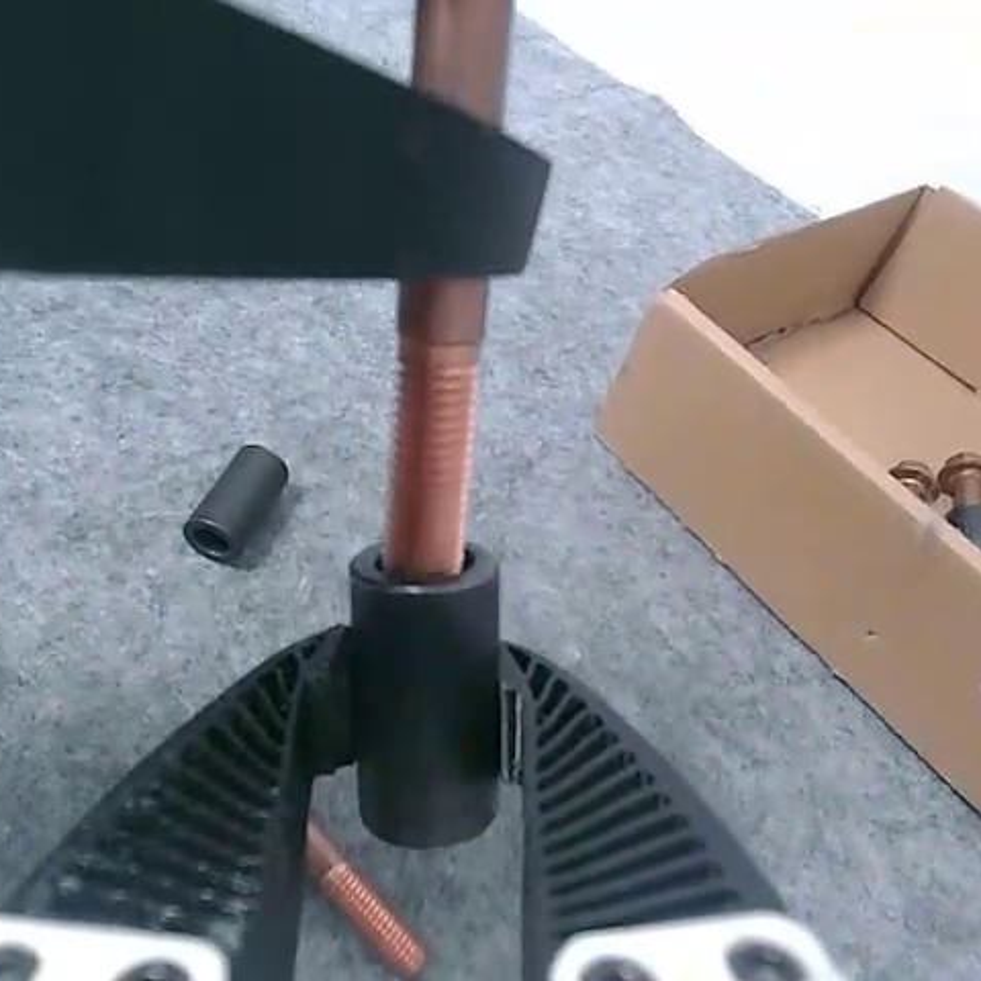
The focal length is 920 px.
Pulling a string tight with the black sleeve at (422, 767) as the anchor and the loose sleeve at (238, 505) as the far end, which way does it stretch in the image, left or right?
=> Left.
Because of the loose sleeve at (238, 505), which side of the frame is the safe lane, left or right?
=> Right.
Suppose someone insists the loose sleeve at (238, 505) is not closer to the camera than the black sleeve at (422, 767). Are they right or wrong?
=> Right.
If the gripper ignored the item closer to the image's bottom edge, which of the loose sleeve at (238, 505) or the black sleeve at (422, 767) would it pick?
=> The loose sleeve.
